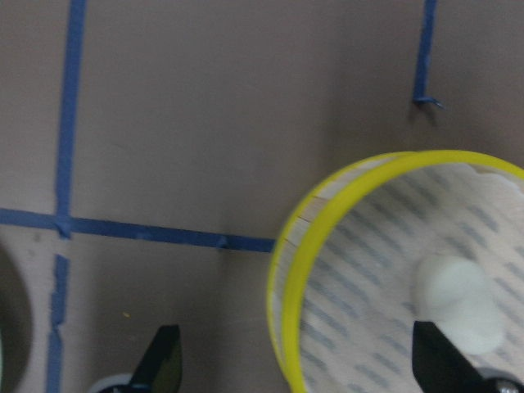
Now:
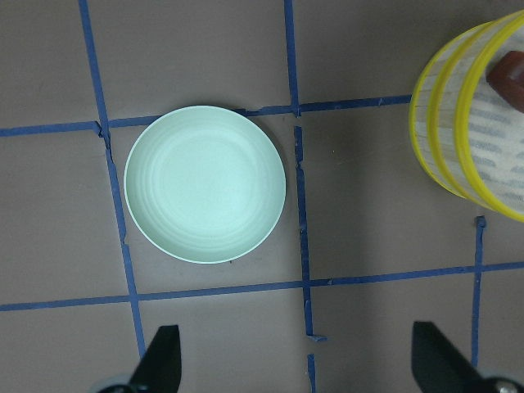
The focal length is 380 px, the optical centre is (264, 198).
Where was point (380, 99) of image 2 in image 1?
[221, 237]
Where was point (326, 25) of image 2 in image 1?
[146, 92]
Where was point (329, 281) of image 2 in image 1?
out of view
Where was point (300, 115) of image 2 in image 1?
[69, 236]
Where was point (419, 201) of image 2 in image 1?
out of view
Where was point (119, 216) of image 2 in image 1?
out of view
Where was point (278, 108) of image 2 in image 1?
[30, 218]
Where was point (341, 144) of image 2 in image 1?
[141, 303]
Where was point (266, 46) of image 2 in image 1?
[25, 102]
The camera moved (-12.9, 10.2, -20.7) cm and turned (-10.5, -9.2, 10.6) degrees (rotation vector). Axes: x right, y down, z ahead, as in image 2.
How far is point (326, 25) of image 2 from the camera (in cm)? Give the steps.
In image 1: (146, 92)
Lens distortion: small
Without the rotation = (146, 92) rotated by (10.5, 9.2, -10.6) degrees = (181, 38)
Parallax in x = 181 - 326 = -145 px
Pixels from centre = 181 - 264 = -83 px
Depth = (focal length × move right - pixels from centre × move ahead) / parallax = (380 × (-12.9) - (-83) × (-20.7)) / (-145) = (-4902 - 1718.1) / (-145) = -6620.1 / (-145) = 45.7 cm
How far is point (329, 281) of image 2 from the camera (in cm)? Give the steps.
In image 1: out of view, so can't triangulate
Estimated depth ≈ 53.2 cm
